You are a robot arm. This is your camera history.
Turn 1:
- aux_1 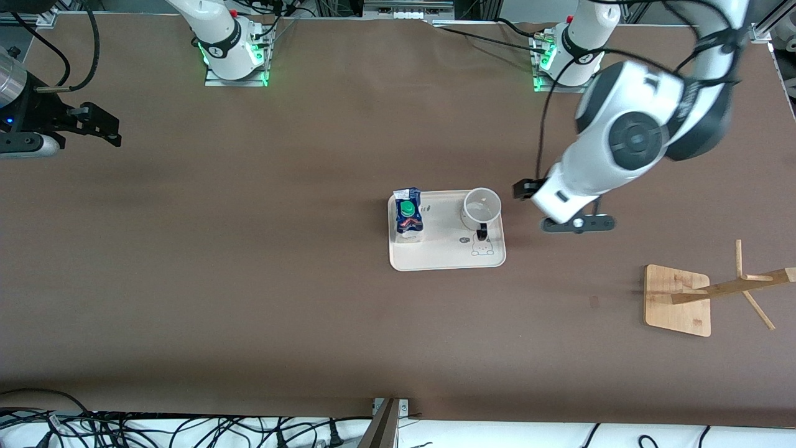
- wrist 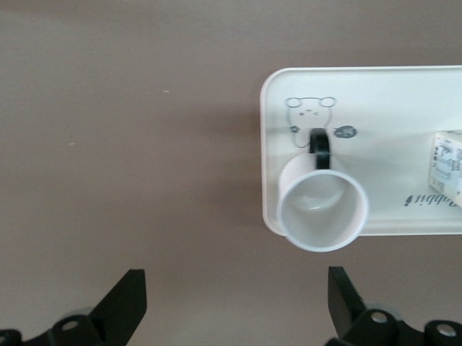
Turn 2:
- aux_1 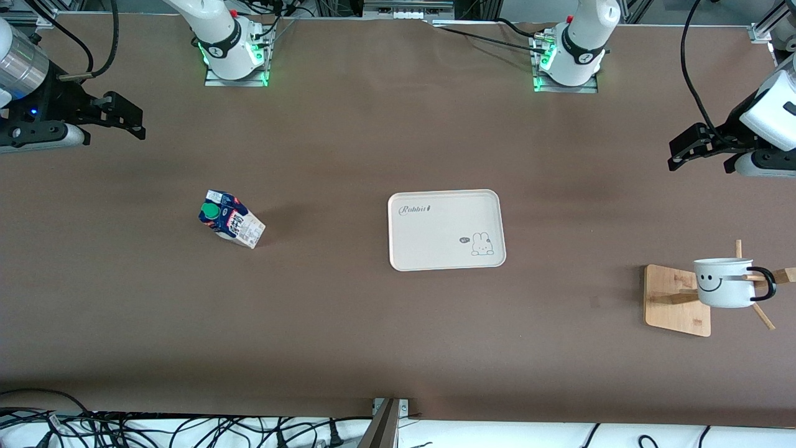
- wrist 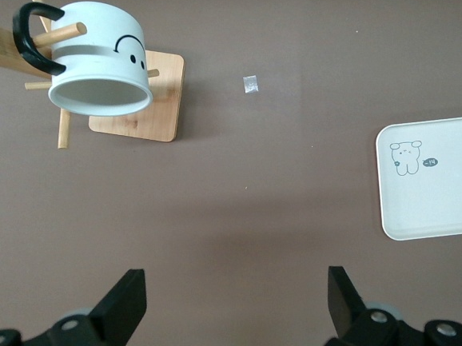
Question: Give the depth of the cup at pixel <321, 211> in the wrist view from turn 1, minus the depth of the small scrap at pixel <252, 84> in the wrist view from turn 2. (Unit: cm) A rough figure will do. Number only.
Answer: -16

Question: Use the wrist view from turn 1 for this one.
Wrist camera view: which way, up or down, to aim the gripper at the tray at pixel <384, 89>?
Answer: up

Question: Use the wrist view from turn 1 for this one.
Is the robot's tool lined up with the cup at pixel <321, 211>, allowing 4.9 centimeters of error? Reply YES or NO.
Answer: NO

